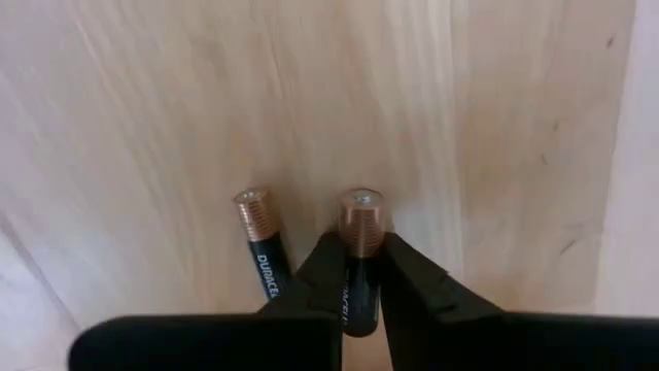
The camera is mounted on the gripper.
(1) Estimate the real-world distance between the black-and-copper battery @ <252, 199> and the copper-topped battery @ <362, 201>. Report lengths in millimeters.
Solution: Looks like 30 mm.
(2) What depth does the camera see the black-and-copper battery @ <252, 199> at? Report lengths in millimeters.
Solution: Roughly 89 mm.
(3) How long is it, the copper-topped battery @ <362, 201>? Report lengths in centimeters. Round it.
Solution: I'd guess 2 cm.
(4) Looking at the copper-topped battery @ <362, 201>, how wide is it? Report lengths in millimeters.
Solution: roughly 13 mm
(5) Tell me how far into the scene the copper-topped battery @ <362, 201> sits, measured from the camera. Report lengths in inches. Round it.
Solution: Around 4 in.
